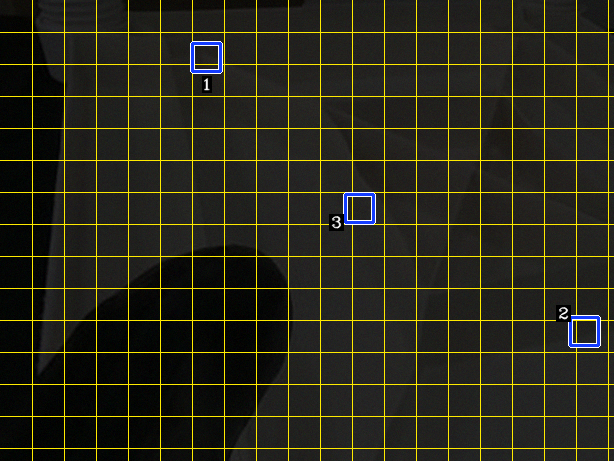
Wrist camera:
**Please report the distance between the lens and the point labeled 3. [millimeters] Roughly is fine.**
314 millimeters

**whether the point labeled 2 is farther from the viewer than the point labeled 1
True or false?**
false

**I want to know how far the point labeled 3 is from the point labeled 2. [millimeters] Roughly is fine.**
102 millimeters

